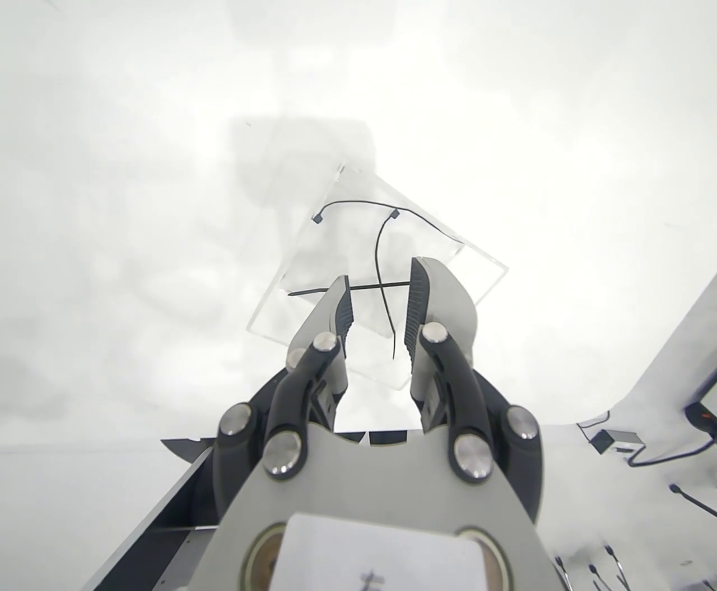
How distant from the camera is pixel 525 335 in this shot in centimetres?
20.8

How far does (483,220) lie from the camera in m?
0.16

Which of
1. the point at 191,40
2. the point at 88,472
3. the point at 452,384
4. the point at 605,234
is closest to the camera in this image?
the point at 452,384

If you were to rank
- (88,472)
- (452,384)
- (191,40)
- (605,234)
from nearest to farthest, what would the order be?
(452,384) → (191,40) → (605,234) → (88,472)

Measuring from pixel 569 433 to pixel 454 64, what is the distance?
6.408 feet

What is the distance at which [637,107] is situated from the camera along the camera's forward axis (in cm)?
13.8

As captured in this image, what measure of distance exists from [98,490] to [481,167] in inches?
86.00

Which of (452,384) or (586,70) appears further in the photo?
(586,70)

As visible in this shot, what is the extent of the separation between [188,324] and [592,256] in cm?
28.8

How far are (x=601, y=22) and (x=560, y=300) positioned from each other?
164 millimetres

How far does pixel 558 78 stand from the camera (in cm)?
12.8

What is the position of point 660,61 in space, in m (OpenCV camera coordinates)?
(0.146, -0.113, 0.129)

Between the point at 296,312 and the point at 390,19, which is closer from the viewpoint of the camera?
the point at 390,19

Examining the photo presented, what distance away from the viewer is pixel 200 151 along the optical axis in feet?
0.41

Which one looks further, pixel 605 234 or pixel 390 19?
pixel 605 234

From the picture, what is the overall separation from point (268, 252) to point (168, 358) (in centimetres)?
11.4

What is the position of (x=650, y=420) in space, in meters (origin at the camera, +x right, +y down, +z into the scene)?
(1.626, 0.866, 1.497)

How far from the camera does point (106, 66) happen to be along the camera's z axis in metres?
0.11

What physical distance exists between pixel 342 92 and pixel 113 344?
217mm

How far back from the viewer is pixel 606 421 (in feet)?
4.77

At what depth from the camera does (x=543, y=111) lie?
0.441 ft

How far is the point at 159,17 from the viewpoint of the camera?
104 mm

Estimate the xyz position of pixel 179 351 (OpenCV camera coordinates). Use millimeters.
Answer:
(-143, 54, 178)
